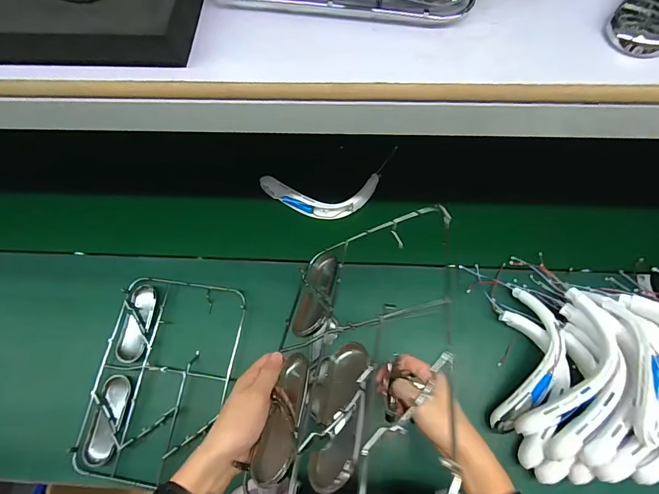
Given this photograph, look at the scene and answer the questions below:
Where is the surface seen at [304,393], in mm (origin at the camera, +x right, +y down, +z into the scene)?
(-27, 158, 403)

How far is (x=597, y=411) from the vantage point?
1.775 ft

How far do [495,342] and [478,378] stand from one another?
6.9cm

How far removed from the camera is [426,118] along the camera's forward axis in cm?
78.7

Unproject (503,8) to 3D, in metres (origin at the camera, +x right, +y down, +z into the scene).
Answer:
(0.147, -0.201, 0.316)

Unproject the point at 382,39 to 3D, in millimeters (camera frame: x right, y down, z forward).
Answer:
(44, -173, 312)

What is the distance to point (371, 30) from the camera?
315 mm

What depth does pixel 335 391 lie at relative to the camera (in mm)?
384

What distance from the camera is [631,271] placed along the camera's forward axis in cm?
72.8

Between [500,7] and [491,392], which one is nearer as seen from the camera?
[500,7]

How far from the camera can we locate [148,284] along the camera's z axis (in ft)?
2.304

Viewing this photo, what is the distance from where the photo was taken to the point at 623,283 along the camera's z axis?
27.10 inches

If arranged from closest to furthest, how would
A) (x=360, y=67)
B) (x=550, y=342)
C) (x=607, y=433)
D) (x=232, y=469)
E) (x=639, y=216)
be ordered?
(x=360, y=67), (x=232, y=469), (x=607, y=433), (x=550, y=342), (x=639, y=216)

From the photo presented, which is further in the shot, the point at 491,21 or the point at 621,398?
the point at 621,398

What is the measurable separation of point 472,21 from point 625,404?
56.2cm

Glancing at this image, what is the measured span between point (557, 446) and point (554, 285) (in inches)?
10.53

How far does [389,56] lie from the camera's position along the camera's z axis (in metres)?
0.307

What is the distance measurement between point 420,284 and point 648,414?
0.369m

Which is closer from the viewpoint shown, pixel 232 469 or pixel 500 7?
pixel 500 7

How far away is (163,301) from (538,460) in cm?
67.2

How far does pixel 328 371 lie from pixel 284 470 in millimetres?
99

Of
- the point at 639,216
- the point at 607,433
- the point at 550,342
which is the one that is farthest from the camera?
the point at 639,216

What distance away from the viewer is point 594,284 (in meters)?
0.705
